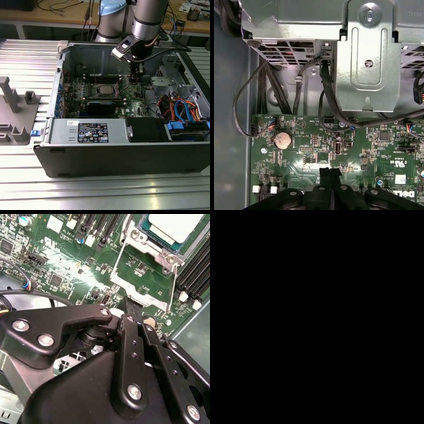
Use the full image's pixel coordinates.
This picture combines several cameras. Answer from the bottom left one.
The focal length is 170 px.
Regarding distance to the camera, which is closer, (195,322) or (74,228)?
(74,228)

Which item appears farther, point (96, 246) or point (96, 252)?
point (96, 252)

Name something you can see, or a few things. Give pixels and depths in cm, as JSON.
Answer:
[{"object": "motherboard", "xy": [64, 266], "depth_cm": 19.3}]

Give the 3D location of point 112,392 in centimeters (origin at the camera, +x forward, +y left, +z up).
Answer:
(6.5, -0.3, -2.8)

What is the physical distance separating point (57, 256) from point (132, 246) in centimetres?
8.0

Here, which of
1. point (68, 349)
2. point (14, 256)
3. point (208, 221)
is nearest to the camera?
point (68, 349)

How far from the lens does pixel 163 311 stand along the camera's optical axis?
0.211 meters

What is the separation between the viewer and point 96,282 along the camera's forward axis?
20.0 cm

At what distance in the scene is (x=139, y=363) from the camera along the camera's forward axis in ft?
0.260

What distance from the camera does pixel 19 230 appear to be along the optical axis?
17.7cm

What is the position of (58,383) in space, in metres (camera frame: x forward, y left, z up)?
(0.061, 0.016, -0.022)

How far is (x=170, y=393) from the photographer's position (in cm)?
7.2

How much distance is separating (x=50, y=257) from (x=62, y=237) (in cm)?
2.5

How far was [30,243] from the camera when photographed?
7.17 inches

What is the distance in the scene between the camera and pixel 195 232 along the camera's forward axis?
0.540 ft

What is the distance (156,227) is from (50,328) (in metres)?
0.143

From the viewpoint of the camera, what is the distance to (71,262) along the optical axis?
7.47 inches

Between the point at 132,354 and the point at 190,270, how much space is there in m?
0.146
